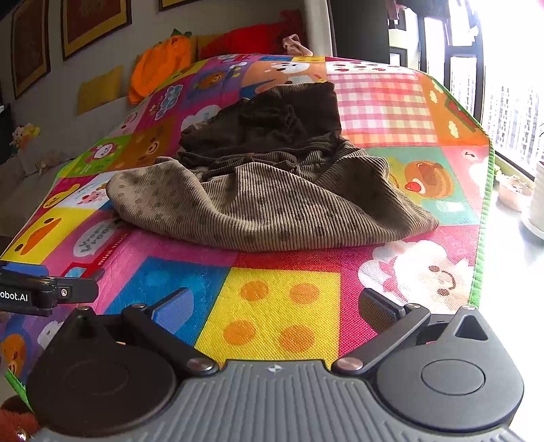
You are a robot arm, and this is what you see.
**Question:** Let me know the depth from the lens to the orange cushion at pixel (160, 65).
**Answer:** Approximately 105.2 cm.

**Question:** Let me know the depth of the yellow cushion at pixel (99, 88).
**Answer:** Approximately 118.8 cm.

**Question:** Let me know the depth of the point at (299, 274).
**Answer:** Approximately 23.7 cm.

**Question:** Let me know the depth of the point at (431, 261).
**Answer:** Approximately 23.6 cm.

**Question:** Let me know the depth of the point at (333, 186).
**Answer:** Approximately 31.4 cm.

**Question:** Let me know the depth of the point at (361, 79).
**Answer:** Approximately 44.4 cm.

